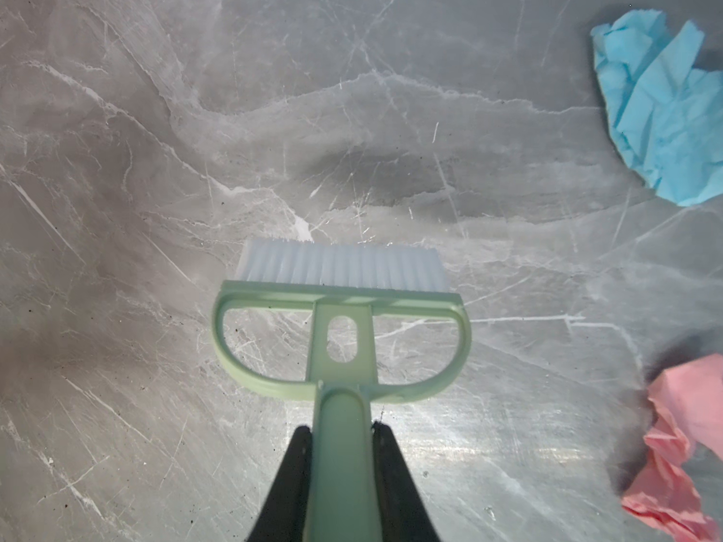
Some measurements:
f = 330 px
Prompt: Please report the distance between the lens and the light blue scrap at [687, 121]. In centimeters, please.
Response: approx. 16 cm

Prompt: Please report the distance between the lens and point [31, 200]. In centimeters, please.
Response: approx. 31 cm

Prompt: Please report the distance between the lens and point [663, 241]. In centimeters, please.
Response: approx. 17 cm

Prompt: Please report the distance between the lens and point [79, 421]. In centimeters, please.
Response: approx. 31 cm

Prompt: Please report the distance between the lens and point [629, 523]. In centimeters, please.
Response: approx. 19 cm

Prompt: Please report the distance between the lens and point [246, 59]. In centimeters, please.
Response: approx. 23 cm

